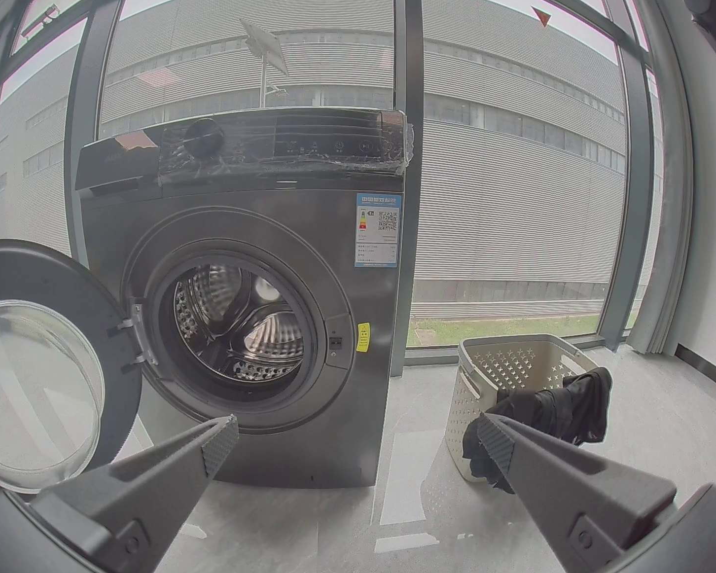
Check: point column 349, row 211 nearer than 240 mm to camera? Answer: No
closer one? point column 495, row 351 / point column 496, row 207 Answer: point column 495, row 351
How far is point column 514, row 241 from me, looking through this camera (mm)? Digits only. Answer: 1094
